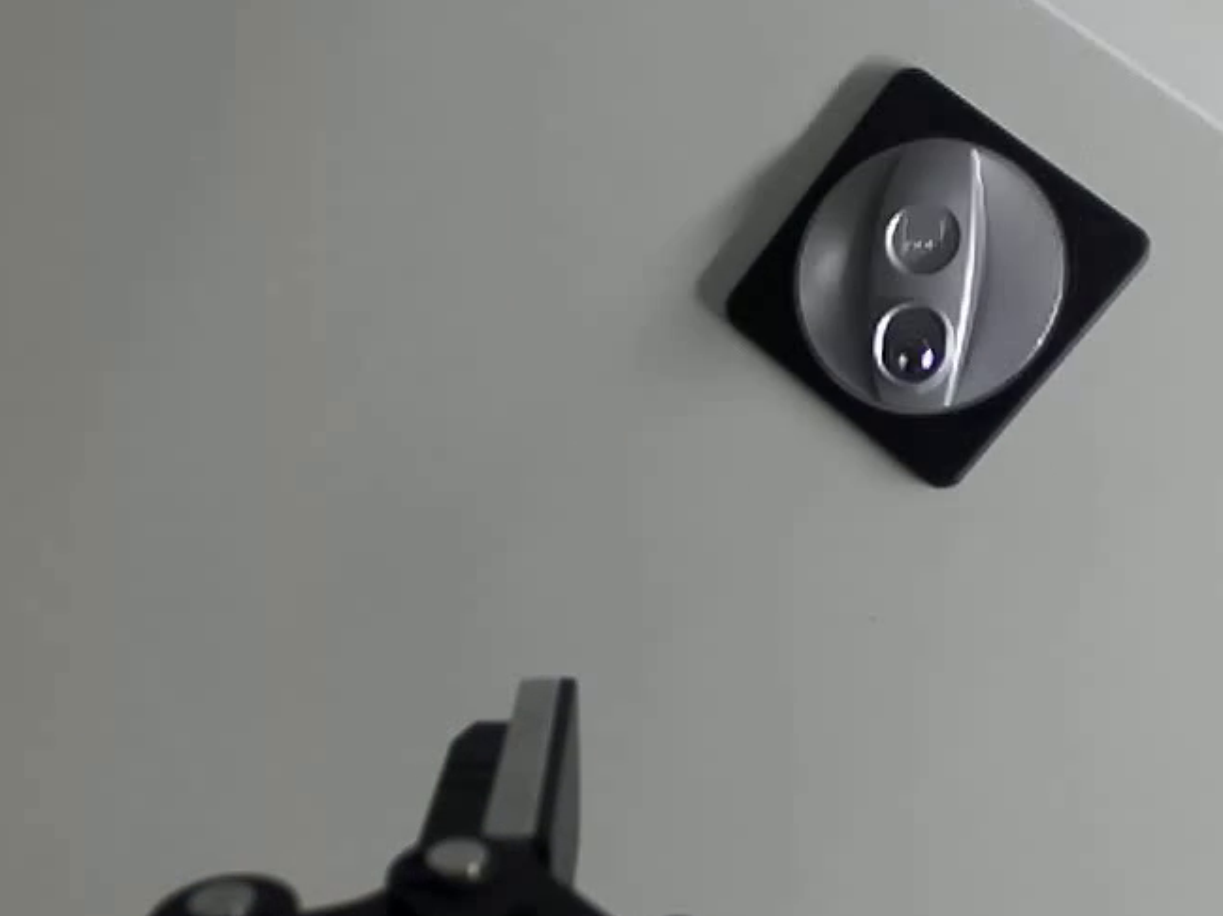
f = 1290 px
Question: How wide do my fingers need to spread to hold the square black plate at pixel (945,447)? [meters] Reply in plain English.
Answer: The estimated width of the square black plate at pixel (945,447) is 0.101m.

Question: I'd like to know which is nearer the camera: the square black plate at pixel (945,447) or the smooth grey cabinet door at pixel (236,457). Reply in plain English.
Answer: When the square black plate at pixel (945,447) and the smooth grey cabinet door at pixel (236,457) are compared by distance to the camera, the closer is the square black plate.

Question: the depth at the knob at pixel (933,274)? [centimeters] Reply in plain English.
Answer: In camera coordinates, the knob at pixel (933,274) has a depth of 37.3cm.

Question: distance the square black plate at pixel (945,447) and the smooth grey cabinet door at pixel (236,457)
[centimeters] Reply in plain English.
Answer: The actual distance between the square black plate at pixel (945,447) and the smooth grey cabinet door at pixel (236,457) is close to 24.8cm.

